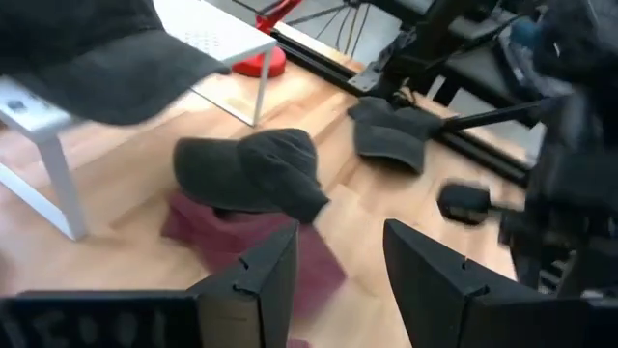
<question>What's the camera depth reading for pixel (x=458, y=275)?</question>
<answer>6.6 cm.</answer>
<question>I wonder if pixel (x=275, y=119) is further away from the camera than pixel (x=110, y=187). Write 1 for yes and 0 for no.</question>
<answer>1</answer>
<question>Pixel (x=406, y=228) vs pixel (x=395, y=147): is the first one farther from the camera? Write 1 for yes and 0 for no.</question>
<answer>0</answer>
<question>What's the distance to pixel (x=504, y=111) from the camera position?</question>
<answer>59.0 cm.</answer>
